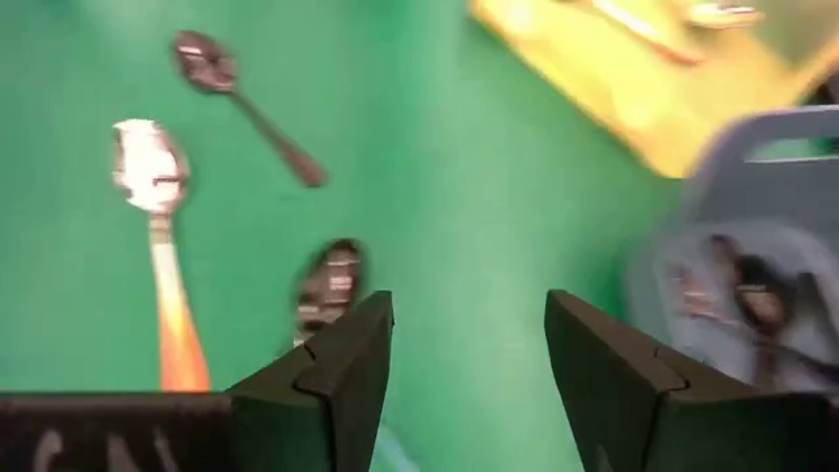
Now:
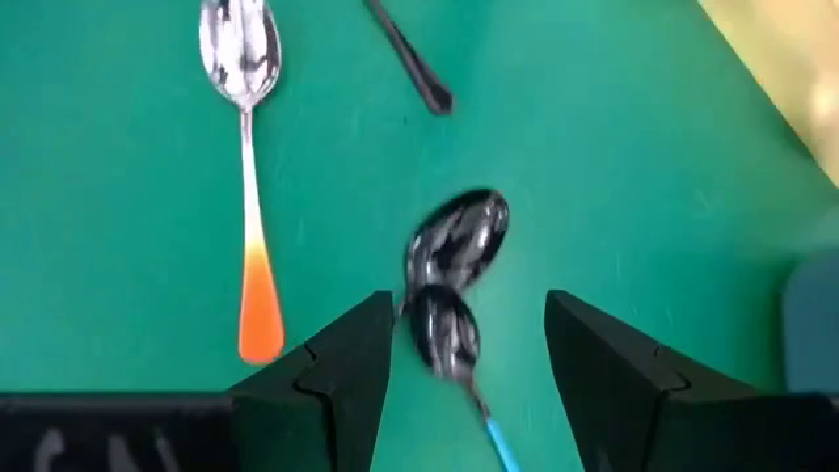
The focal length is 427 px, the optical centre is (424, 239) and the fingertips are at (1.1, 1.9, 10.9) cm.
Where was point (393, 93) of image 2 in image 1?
[275, 179]
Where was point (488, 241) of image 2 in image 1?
[349, 282]
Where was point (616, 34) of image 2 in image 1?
[455, 96]
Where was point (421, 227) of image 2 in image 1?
[304, 279]
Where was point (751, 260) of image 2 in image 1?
[593, 250]
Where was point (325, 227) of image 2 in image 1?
[231, 293]
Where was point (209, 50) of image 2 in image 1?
[116, 176]
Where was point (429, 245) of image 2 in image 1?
[309, 293]
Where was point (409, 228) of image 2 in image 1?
[298, 282]
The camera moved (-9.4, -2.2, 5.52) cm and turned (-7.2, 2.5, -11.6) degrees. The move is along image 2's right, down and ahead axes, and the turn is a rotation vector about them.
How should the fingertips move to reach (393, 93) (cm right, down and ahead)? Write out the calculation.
Match in image 1: (275, 179)
Lens distortion: small
Corrected for the turn = (275, 179) rotated by (7.2, -2.5, 11.6) degrees = (270, 89)
Disparity in x = 270 - 393 = -123 px
Pixels from centre = 270 - 424 = -154 px
Depth = (focal length · move right - pixels from centre · move ahead) / disparity = (427 · (-9.4) - (-154) · 5.52) / (-123) = (-4013.8 - (-850.08)) / (-123) = -3163.72 / (-123) = 25.7 cm
Right of the camera = (x - centre x) · depth / focal length = (393 - 424) · 25.7 / 427 = -1.9 cm
Down from the camera = (y - centre y) · depth / focal length = (93 - 239) · 25.7 / 427 = -8.8 cm
Offset = (right, down, depth) - fingertips = (-1.9, -8.8, 25.7) - (1.1, 1.9, 10.9) = (-3.0, -10.7, 14.8) cm
Would the fingertips close on that exact spot? no
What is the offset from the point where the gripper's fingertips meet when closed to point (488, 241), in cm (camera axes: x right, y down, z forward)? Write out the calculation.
Match in image 1: (349, 282)
Lens distortion: small
Corrected for the turn = (349, 282) rotated by (7.2, -2.5, 11.6) degrees = (328, 211)
Disparity in x = 328 - 488 = -160 px
Pixels from centre = 328 - 424 = -96 px
Depth = (focal length · move right - pixels from centre · move ahead) / disparity = (427 · (-9.4) - (-96) · 5.52) / (-160) = (-4013.8 - (-529.92)) / (-160) = -3483.88 / (-160) = 21.8 cm
Right of the camera = (x - centre x) · depth / focal length = (488 - 424) · 21.8 / 427 = 3.3 cm
Down from the camera = (y - centre y) · depth / focal length = (241 - 239) · 21.8 / 427 = 0.1 cm
Offset = (right, down, depth) - fingertips = (3.3, 0.1, 21.8) - (1.1, 1.9, 10.9) = (2.2, -1.8, 10.9) cm
Would the fingertips close on that exact spot? no
